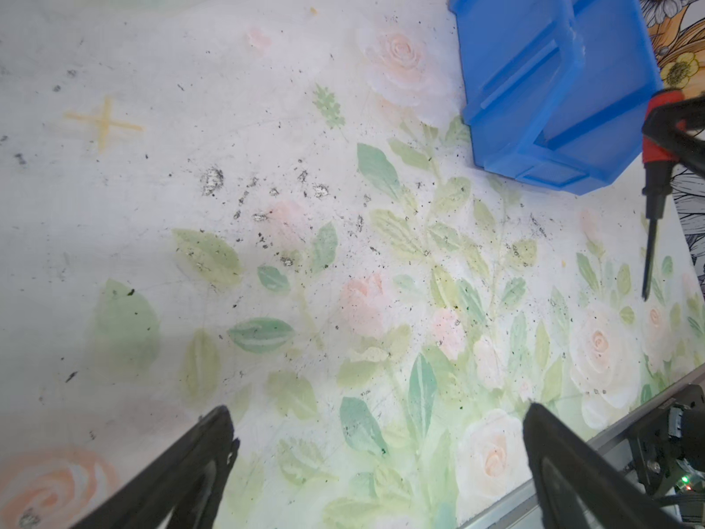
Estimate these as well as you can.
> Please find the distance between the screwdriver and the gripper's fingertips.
8.6 in
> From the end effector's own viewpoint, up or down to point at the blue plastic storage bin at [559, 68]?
up
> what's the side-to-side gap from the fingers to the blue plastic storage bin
right 5.2 in
